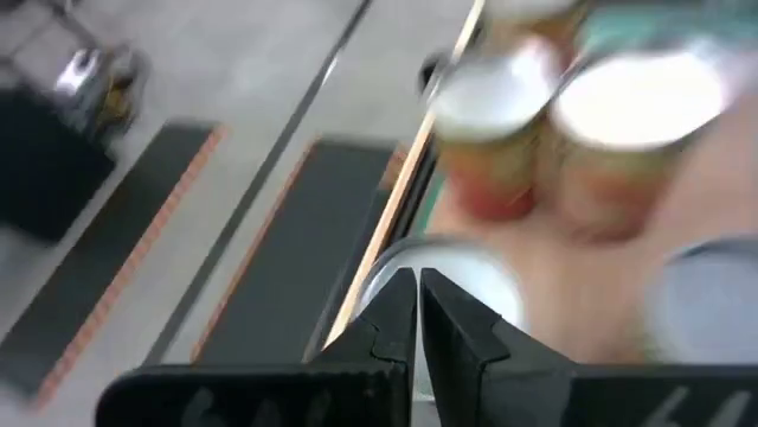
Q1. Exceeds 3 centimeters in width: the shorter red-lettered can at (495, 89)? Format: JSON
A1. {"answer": true}

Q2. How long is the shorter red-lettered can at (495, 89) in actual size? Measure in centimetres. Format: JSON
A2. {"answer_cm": 9.8}

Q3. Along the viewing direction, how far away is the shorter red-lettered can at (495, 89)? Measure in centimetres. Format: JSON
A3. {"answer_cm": 20.9}

